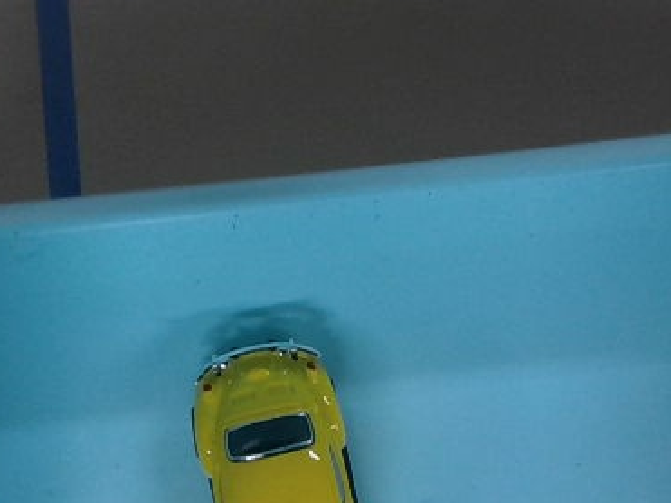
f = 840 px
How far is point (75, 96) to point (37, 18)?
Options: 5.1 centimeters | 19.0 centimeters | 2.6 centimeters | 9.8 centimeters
2.6 centimeters
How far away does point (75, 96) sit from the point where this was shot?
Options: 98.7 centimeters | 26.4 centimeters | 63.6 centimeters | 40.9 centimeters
26.4 centimeters
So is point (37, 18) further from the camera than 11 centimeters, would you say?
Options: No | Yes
Yes
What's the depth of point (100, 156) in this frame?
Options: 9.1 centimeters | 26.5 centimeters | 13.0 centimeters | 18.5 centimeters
26.5 centimeters
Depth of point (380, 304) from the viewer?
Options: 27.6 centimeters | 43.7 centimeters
27.6 centimeters
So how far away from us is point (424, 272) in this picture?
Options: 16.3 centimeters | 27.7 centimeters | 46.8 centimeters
27.7 centimeters
